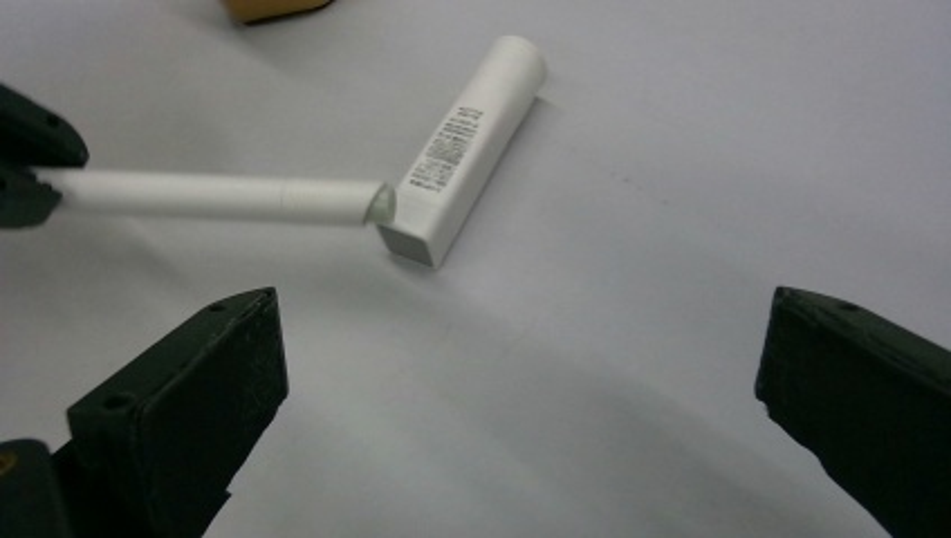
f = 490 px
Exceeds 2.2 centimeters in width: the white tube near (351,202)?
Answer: No
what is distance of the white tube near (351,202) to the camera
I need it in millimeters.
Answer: 129 millimeters
